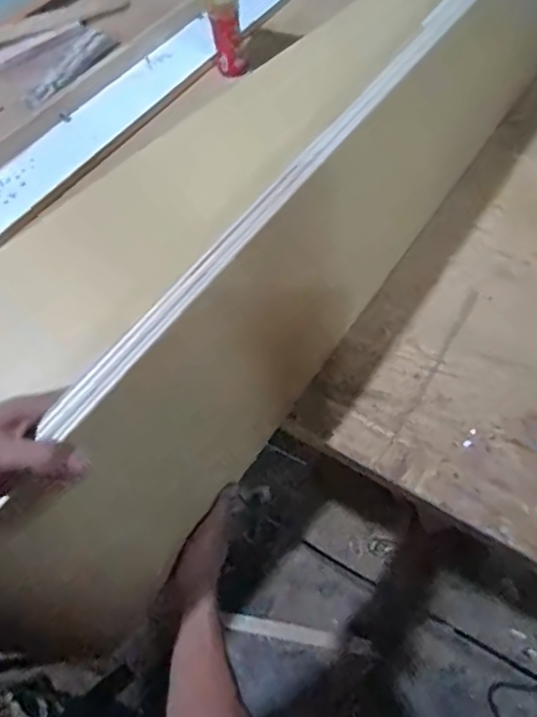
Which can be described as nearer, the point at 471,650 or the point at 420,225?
the point at 420,225

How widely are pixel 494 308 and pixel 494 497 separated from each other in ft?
0.93

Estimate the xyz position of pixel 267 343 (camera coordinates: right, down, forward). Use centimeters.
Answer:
(0.1, -1.9, 68.1)

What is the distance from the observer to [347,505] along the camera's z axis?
4.687ft

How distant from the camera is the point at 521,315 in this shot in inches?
30.74

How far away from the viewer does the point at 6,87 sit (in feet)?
3.73

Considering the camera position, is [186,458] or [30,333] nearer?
[186,458]

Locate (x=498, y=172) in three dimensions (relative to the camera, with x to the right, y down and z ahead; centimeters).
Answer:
(39.4, -31.8, 90.9)

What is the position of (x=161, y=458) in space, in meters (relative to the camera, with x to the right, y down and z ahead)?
(-0.120, 0.114, 0.668)

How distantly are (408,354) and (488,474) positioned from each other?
18.7 centimetres

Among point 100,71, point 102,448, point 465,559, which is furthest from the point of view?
point 465,559

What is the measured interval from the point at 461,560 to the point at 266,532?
0.48m

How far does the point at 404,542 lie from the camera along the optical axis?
140.0 centimetres

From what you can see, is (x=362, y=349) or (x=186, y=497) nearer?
(x=186, y=497)

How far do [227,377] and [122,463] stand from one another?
0.498 ft

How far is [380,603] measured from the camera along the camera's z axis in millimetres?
1371

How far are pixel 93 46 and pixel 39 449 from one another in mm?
1107

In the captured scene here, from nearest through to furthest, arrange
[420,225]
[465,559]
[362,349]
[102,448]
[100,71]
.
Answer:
[102,448]
[362,349]
[420,225]
[100,71]
[465,559]

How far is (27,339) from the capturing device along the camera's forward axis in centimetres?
90.0

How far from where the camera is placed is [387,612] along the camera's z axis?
134.9 centimetres

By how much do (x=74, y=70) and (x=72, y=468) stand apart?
1.04 m

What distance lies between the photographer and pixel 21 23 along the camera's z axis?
1218mm

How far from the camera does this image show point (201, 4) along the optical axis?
1.17 meters
